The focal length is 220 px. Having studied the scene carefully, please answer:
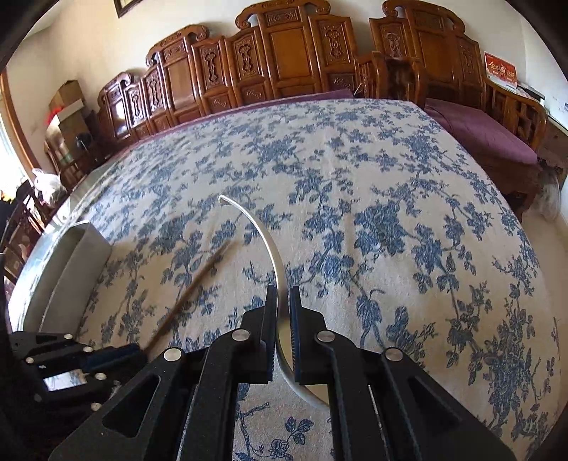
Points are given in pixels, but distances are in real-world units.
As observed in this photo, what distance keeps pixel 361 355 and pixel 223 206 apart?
223 millimetres

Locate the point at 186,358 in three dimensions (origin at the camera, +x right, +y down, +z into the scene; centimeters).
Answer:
(-3.4, 4.3, 6.5)

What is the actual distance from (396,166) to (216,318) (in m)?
0.26

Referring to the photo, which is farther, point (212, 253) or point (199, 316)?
point (212, 253)

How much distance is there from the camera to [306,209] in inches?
8.55

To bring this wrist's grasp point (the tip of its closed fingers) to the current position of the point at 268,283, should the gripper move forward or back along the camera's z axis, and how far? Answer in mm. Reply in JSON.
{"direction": "forward", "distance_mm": 42}

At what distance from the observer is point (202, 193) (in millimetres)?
282

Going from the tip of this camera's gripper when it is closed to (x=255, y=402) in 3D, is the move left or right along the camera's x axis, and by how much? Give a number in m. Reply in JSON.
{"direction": "left", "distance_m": 0.019}

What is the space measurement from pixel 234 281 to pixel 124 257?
176 mm

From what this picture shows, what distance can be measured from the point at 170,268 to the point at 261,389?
14.8 centimetres

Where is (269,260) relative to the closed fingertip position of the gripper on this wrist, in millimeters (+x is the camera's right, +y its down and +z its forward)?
(-13, -19, 56)

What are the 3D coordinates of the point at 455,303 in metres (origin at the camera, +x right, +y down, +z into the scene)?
(0.130, 0.048, 0.121)

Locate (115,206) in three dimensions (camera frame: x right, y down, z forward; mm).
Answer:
(-338, -67, 344)

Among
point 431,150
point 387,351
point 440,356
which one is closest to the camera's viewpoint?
point 387,351

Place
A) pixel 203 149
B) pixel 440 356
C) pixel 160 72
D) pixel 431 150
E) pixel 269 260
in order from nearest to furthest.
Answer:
pixel 440 356, pixel 269 260, pixel 431 150, pixel 203 149, pixel 160 72

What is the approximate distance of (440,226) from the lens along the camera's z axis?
6.62 inches

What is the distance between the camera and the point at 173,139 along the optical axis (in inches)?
20.90

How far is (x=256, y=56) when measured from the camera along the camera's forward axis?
876 mm

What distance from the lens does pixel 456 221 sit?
6.54 inches

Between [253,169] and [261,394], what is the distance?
0.26m

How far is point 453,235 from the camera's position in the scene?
0.518ft

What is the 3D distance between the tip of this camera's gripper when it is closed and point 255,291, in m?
0.04

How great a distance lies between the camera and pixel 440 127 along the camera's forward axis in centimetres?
30.5

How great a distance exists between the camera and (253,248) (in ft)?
0.65

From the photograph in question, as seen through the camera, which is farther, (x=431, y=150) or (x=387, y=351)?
(x=431, y=150)

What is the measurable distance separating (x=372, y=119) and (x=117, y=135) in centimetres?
196.8
